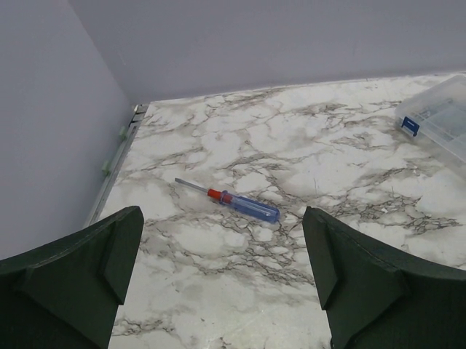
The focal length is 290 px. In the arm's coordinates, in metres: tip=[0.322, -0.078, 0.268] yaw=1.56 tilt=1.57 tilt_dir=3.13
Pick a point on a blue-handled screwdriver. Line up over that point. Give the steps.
Blue-handled screwdriver: at (242, 203)
Going straight down, the gripper lands at: (267, 326)
Offset right in the picture ≈ -0.024 m
Offset up in the picture ≈ 0.166 m
Picture right, in the arm's axes = (cos(yaw), sin(yaw)) = (cos(1.56), sin(1.56)) = (0.011, 1.000)
Picture up, in the arm's axes = (-sin(yaw), cos(yaw)) = (-1.000, 0.011)
Move = offset right × picture right + offset up × picture up = -0.024 × (0.011, 1.000) + 0.166 × (-1.000, 0.011) = (-0.166, -0.022) m
New position = tip + move = (0.322, -0.078) + (-0.166, -0.022) = (0.156, -0.100) m
Length of the move = √((-0.166)² + (-0.022)²) = 0.167 m
Lined up already (within 0.02 m)? 0.167 ≥ 0.02, so no
